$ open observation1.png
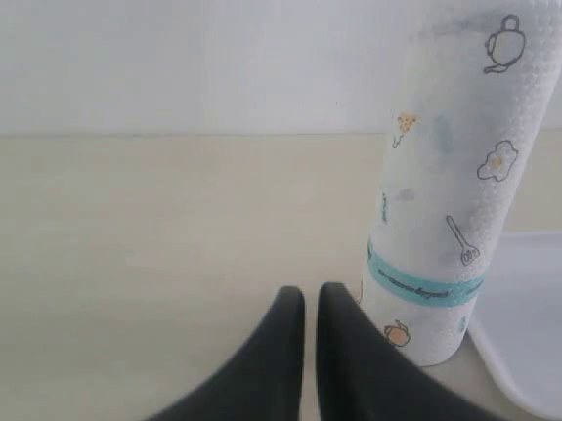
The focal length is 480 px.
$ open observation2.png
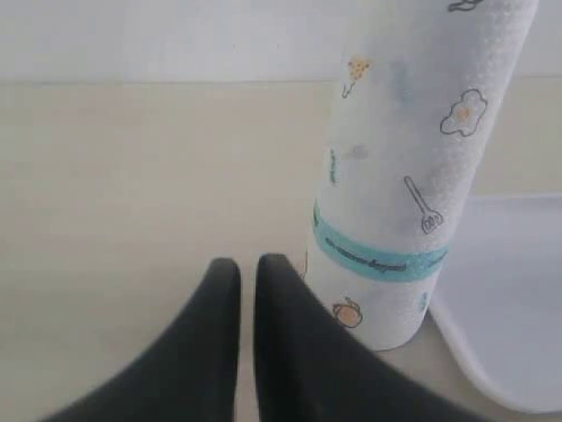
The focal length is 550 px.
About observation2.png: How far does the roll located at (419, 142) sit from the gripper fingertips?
169 mm
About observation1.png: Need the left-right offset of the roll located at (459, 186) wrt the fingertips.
right: 79 mm
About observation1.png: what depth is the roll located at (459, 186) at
261 mm
